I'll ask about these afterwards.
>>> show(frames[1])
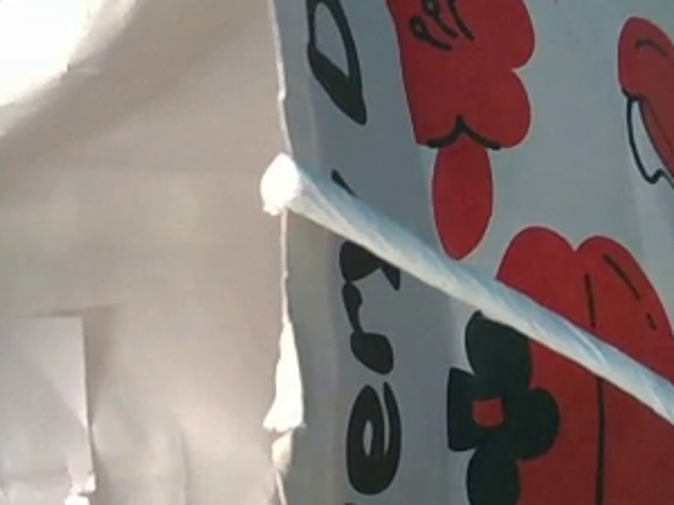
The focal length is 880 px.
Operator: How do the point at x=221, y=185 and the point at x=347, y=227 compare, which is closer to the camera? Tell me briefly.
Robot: I'd say the point at x=347, y=227.
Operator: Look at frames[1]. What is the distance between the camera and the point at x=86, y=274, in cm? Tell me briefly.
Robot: Roughly 20.3 cm from the viewpoint.
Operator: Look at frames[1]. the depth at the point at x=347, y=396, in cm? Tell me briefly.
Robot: The depth is 9.7 cm.
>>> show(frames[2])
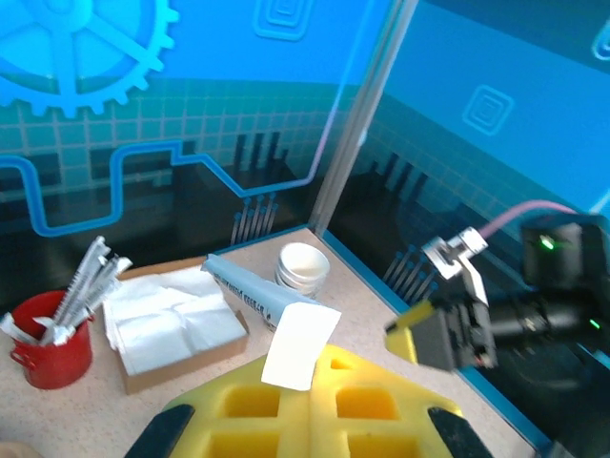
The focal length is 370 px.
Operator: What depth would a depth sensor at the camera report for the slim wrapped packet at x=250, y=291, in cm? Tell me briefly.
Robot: The camera is 9.5 cm from the slim wrapped packet at x=250, y=291.
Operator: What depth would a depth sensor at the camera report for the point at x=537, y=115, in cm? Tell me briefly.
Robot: About 63.6 cm from the camera.
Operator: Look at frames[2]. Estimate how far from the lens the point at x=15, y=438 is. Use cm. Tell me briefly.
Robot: Depth: 49.8 cm.
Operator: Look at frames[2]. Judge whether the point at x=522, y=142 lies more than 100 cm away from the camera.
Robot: No
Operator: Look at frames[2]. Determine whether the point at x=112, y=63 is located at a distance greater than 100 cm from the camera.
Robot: No
